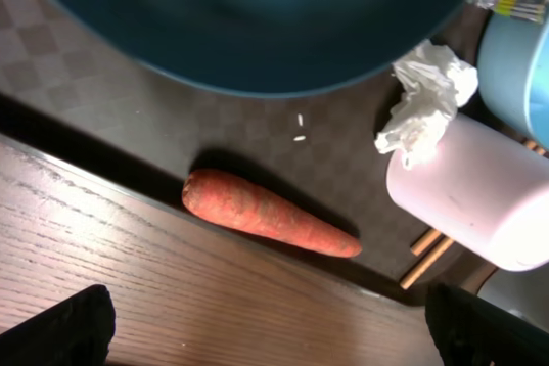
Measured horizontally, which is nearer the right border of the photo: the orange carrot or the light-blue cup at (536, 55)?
The light-blue cup
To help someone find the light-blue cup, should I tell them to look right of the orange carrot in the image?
Yes
